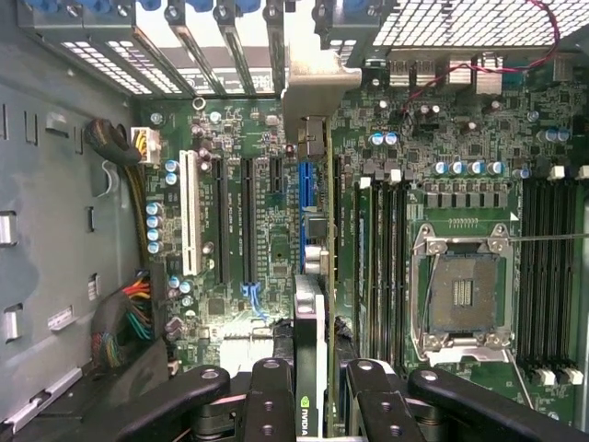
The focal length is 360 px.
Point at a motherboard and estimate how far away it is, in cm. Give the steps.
Location: (444, 181)
Endpoints: (149, 238), (580, 252)
Size in pixels = sqrt((580 - 149)^2 + (252 - 238)^2) = 431 px
Physical size: about 31.6 cm
Depth = focal length * physical size / size in pixels = 360 * 31.6 / 431 = 26.4 cm
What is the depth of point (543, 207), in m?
0.259
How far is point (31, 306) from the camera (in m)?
0.156
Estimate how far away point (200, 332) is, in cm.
26.7
